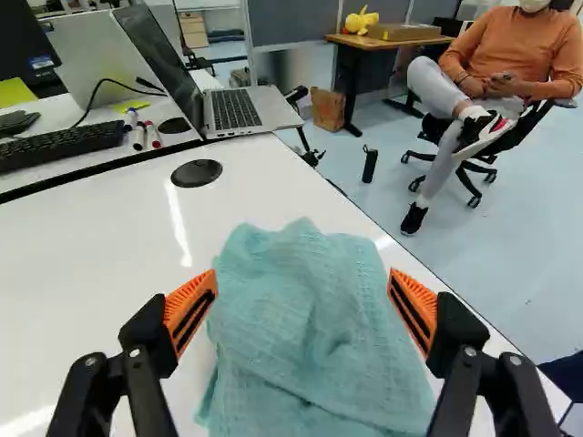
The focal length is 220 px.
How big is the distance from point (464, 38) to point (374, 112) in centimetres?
141.9

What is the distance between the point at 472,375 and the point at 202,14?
6336 mm

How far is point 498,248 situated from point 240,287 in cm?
160.7

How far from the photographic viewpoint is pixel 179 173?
39.5 cm

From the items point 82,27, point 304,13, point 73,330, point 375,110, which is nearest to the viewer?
point 73,330

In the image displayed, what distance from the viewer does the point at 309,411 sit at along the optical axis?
0.15 meters

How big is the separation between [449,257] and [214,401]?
1392 millimetres

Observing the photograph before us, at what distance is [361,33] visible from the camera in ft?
6.15

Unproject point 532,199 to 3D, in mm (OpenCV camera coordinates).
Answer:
(1695, -194, 1545)

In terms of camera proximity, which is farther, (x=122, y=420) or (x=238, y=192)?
(x=238, y=192)

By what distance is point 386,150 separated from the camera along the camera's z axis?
2.00 metres

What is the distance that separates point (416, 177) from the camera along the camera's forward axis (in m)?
1.72

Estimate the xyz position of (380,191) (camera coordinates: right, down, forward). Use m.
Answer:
(0.594, -0.258, 1.606)

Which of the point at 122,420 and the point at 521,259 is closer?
the point at 122,420

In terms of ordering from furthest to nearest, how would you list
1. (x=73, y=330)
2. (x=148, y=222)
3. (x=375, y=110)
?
(x=375, y=110)
(x=148, y=222)
(x=73, y=330)

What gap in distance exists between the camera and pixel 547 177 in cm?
173.1

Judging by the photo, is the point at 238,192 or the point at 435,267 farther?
the point at 435,267

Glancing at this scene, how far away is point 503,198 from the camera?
5.118 feet

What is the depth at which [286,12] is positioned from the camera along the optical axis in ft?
5.66

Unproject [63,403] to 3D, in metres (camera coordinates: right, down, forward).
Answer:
(-0.095, 0.071, 0.081)

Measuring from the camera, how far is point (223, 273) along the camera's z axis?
22.8 cm

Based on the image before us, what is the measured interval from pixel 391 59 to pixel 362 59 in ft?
2.70

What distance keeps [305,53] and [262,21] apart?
1.618 feet
